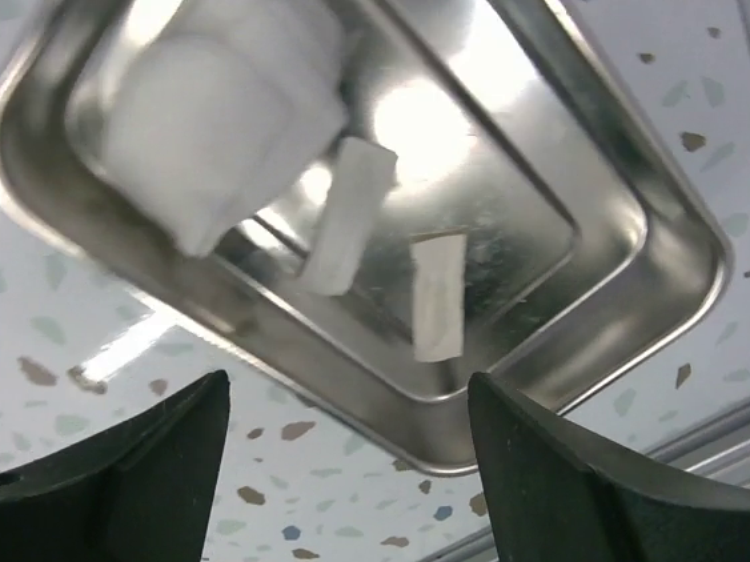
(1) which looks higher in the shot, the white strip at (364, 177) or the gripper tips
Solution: The white strip at (364, 177)
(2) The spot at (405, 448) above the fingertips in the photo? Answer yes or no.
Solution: No
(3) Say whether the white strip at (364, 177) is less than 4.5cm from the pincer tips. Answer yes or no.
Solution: No
